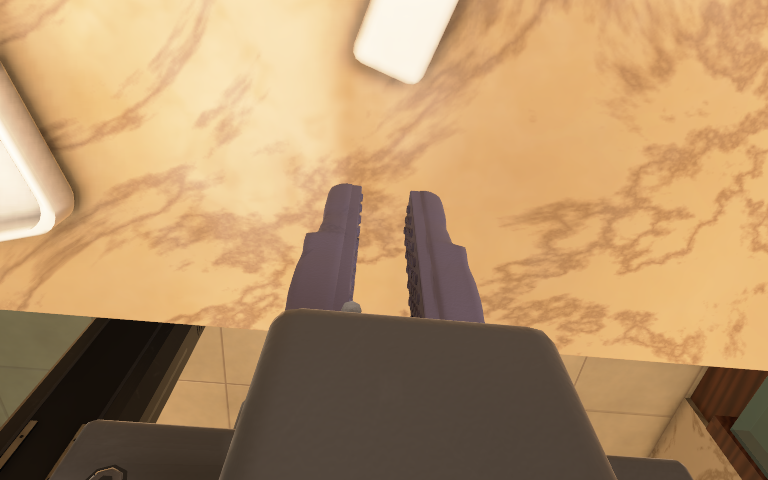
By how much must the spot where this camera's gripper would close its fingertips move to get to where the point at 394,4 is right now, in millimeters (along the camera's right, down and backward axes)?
(6, -116, -84)

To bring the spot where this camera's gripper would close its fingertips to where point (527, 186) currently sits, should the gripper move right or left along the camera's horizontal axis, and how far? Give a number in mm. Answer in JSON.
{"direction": "right", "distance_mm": 101}

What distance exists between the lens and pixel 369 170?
323 millimetres

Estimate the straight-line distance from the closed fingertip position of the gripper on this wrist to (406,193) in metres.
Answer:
0.165

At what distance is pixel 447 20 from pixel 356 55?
5.4cm

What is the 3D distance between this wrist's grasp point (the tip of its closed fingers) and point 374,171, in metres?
0.159

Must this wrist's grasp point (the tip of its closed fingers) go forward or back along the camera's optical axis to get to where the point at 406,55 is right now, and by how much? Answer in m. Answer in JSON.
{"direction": "forward", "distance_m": 0.097}

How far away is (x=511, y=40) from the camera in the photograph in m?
0.282

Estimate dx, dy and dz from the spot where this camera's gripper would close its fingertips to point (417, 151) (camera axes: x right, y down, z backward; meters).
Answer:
(0.023, -0.049, -0.148)

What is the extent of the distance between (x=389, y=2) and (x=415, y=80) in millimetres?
44

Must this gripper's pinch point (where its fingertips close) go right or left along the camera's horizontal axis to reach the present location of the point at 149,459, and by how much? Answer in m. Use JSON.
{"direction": "left", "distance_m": 0.028}

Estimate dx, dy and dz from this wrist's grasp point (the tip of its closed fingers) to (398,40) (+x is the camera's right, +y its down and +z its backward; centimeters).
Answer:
(0.8, -10.1, -9.3)

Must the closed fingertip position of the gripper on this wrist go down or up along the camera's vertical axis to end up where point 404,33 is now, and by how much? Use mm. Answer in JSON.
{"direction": "up", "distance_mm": 104}

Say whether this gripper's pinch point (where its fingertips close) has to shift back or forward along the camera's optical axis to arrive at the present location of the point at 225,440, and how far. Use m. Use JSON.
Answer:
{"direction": "back", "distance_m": 0.108}

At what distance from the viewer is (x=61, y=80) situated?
294 millimetres

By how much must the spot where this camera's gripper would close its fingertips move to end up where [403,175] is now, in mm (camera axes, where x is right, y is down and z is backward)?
(14, -34, -156)

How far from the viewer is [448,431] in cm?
3.8

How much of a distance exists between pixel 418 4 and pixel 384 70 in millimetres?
39

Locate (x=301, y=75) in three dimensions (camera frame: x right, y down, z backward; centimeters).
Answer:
(-5.2, -10.3, -29.2)

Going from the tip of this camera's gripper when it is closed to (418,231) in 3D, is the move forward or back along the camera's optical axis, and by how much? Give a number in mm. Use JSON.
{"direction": "back", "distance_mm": 31}
